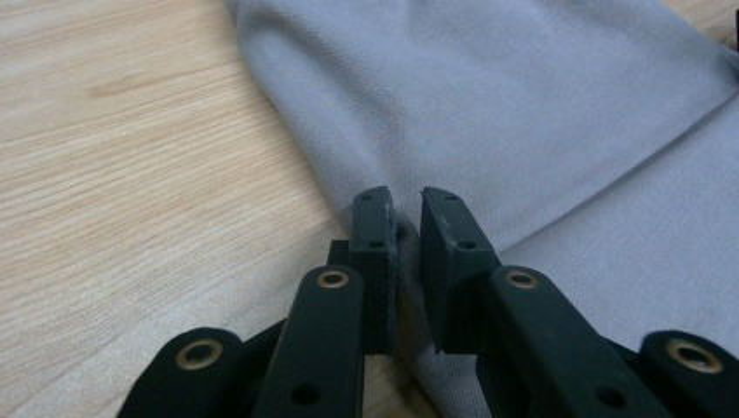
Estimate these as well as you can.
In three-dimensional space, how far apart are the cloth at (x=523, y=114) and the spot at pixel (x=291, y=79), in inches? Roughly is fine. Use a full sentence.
The 3D distance between the cloth at (x=523, y=114) and the spot at pixel (x=291, y=79) comes to 3 inches.

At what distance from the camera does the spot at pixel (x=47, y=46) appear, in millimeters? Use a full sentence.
The z-distance from the camera to the spot at pixel (x=47, y=46) is 150 millimeters.

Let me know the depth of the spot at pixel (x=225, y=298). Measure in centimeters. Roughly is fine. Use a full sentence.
The camera sees the spot at pixel (x=225, y=298) at a depth of 10 centimeters.

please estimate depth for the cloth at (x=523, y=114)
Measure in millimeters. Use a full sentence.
The depth of the cloth at (x=523, y=114) is 135 millimeters.

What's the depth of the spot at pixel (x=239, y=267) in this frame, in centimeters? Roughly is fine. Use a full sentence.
The spot at pixel (x=239, y=267) is at a depth of 11 centimeters.

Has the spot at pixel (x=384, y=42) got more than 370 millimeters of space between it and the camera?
no

